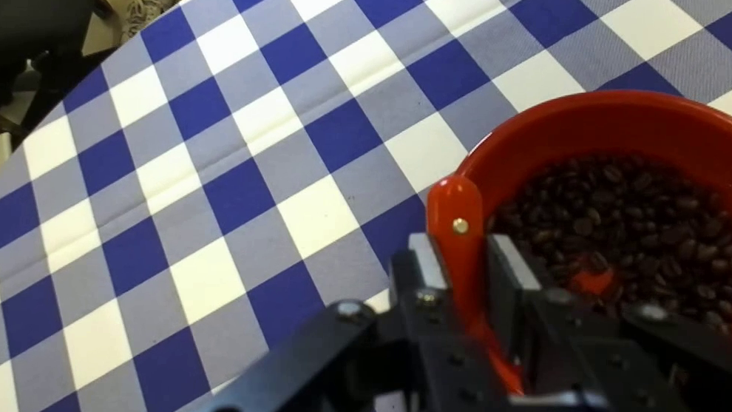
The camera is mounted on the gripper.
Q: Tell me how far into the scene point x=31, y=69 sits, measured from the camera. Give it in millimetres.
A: Approx. 1264 mm.
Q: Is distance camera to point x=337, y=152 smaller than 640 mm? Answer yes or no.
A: Yes.
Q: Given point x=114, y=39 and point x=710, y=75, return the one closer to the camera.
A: Point x=710, y=75.
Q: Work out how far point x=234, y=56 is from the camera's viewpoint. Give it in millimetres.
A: Approx. 421 mm.
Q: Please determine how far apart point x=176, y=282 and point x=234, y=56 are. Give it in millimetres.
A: Approx. 181 mm.
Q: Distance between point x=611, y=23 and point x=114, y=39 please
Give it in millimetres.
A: Approx. 1395 mm.
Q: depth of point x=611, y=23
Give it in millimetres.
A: Approx. 351 mm.
